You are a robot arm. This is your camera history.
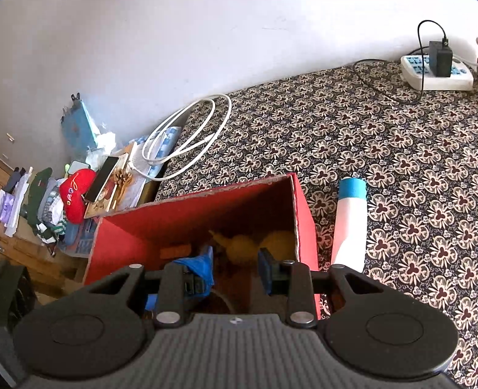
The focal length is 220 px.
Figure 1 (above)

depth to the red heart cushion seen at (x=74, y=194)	57.8 cm
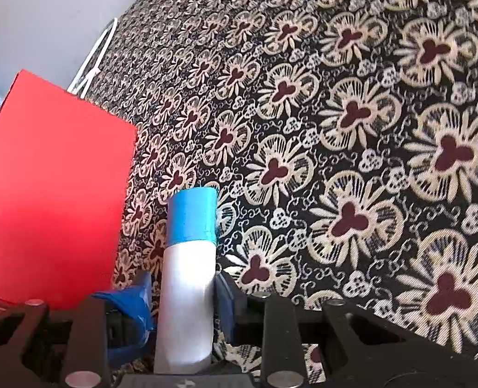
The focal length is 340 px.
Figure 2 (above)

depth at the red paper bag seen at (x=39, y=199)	22.0 cm
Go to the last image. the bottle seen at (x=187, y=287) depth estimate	13.3 cm
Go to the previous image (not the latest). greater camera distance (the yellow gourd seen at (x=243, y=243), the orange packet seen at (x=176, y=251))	the orange packet
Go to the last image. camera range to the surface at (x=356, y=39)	16.6 cm
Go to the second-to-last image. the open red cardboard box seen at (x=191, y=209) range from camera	25.2 cm
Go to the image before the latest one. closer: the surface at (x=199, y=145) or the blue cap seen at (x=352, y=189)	the blue cap seen at (x=352, y=189)
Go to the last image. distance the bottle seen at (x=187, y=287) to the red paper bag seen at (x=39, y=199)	15.5 cm
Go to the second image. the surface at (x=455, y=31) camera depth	12.4 cm
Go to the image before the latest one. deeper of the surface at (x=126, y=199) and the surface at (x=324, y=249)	the surface at (x=126, y=199)
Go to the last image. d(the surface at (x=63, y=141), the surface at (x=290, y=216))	19.4 cm
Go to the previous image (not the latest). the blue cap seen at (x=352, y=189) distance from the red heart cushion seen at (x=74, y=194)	72.7 cm
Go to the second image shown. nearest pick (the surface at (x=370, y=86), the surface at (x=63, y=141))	the surface at (x=370, y=86)
